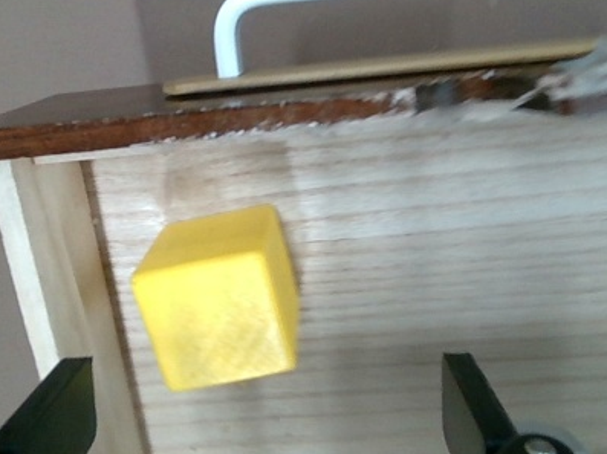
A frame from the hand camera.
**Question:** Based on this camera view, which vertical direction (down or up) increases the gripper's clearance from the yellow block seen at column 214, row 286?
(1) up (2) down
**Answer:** 2

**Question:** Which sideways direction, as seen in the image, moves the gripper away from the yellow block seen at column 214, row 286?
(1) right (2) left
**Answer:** 1

